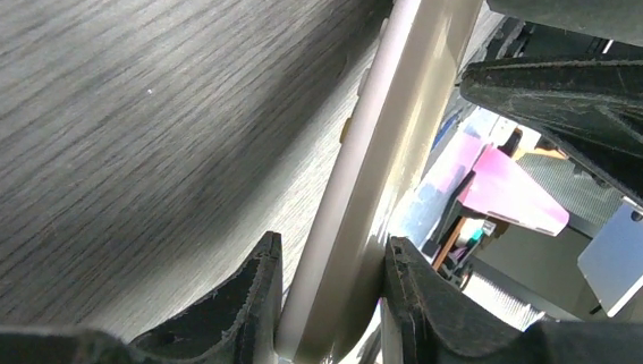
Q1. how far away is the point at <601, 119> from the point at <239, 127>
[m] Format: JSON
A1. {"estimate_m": 0.094}

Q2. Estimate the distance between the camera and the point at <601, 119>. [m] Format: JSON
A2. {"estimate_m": 0.125}

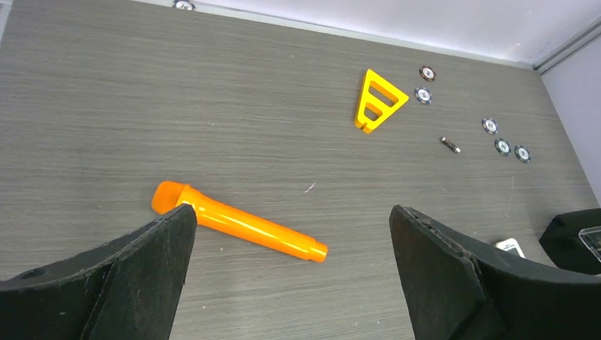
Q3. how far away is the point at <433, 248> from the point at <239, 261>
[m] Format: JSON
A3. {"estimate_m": 0.365}

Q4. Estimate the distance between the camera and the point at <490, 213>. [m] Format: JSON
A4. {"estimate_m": 0.600}

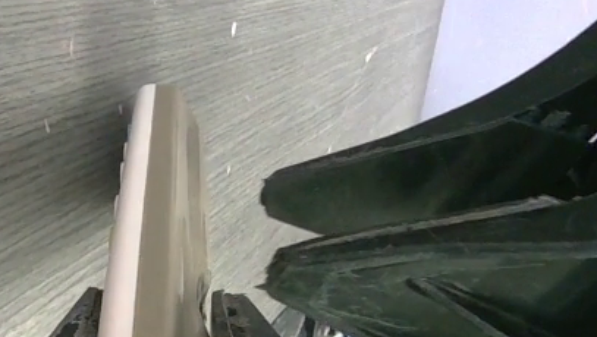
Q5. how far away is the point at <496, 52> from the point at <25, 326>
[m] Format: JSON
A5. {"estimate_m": 0.674}

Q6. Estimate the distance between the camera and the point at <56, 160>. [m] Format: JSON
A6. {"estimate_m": 0.171}

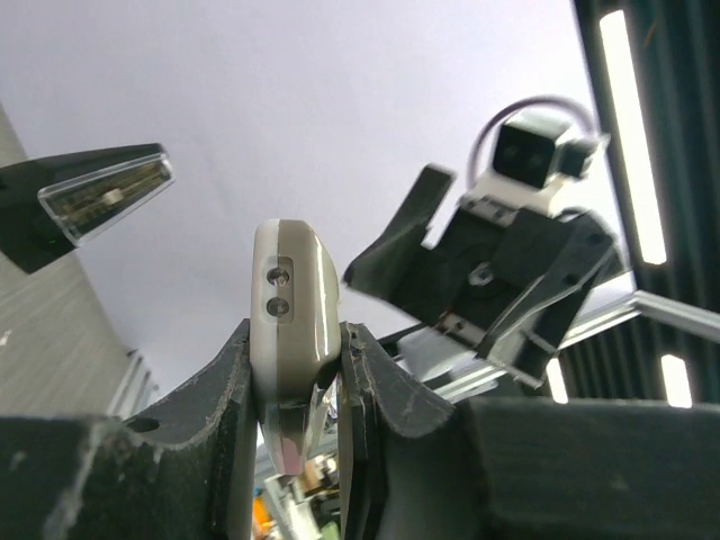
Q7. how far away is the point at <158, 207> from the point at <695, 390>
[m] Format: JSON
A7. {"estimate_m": 2.975}

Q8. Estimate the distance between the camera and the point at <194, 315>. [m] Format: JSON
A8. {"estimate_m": 0.804}

